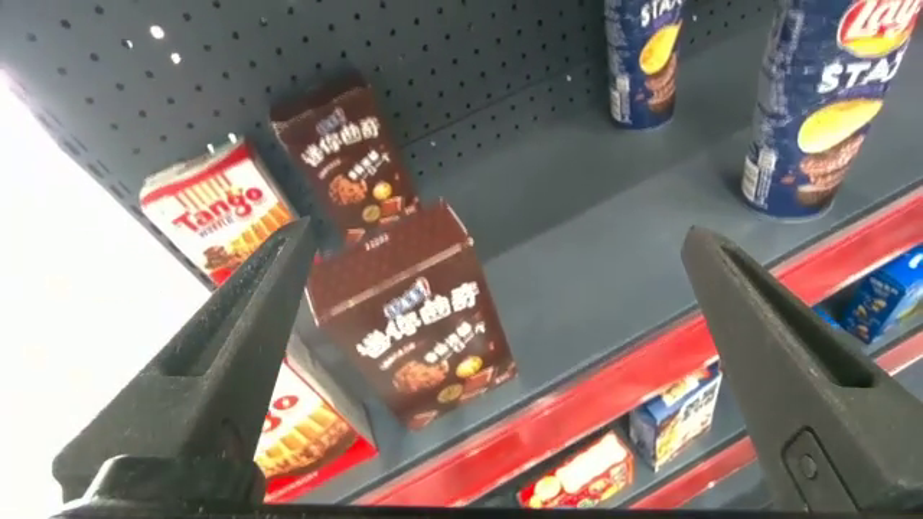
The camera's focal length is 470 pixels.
Output the position of the glossy red strip relative to the camera: x, y, z in cm, axes x right, y down, z forward. 1.1, 14.1, 33.2
Can you work out the 3D position of the red-and-white pack relative to the camera? Please use x right, y down, z forward and give the numbers in cm. -21.5, -5.5, 40.7
